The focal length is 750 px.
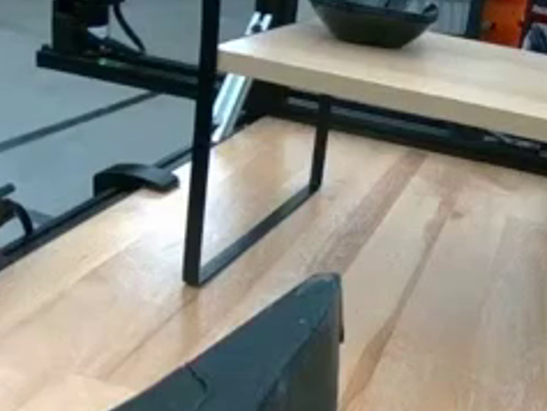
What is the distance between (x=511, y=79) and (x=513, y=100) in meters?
0.052

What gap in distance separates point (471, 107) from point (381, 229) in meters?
0.216

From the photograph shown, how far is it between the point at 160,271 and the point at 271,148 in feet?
0.843

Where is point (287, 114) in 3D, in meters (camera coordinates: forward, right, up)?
(0.810, 0.018, 0.099)

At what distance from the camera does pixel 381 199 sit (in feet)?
2.052

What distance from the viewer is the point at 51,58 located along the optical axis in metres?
0.910

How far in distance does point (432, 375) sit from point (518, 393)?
1.85 inches

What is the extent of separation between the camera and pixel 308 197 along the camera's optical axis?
614 mm

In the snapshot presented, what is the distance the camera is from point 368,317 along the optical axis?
0.453 m

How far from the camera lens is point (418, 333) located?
1.444 ft

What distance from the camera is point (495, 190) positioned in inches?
26.62

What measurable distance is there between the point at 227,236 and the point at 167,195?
0.273 feet

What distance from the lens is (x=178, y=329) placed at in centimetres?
42.4

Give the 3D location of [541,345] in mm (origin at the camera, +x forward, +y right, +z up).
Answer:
(435, 162, -85)

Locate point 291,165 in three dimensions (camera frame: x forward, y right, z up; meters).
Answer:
(0.678, 0.020, 0.037)

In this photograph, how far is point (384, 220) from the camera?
23.03 inches

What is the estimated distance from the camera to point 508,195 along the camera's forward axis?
2.191 ft

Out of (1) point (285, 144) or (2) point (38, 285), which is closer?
(2) point (38, 285)
